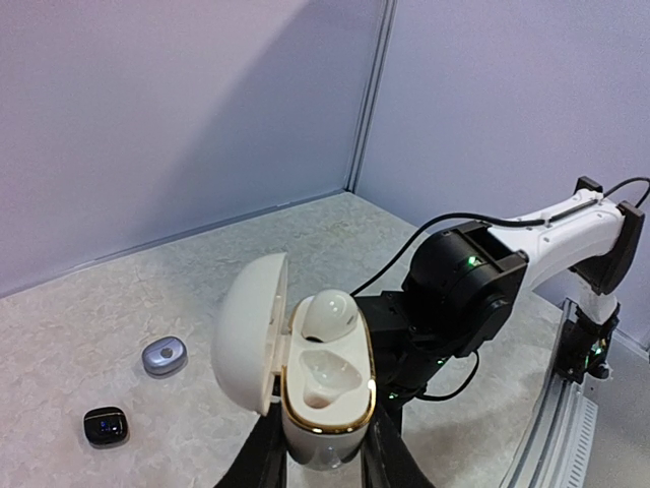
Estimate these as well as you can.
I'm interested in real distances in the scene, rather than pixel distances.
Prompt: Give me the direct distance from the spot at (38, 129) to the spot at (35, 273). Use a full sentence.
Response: The actual distance between the spot at (38, 129) and the spot at (35, 273) is close to 26.4 centimetres.

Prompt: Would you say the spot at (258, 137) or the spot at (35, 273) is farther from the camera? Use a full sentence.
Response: Between the spot at (258, 137) and the spot at (35, 273), the greater distance from the camera belongs to the spot at (258, 137).

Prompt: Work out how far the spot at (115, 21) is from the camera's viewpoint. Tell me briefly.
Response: The spot at (115, 21) is at a depth of 40.8 centimetres.

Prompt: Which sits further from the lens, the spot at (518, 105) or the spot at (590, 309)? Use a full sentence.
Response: Out of the spot at (590, 309) and the spot at (518, 105), the one further from the camera is the spot at (518, 105).

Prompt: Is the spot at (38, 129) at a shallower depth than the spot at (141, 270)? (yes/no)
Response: yes

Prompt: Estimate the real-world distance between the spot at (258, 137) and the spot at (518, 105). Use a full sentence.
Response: The distance separating the spot at (258, 137) and the spot at (518, 105) is roughly 62.9 centimetres.

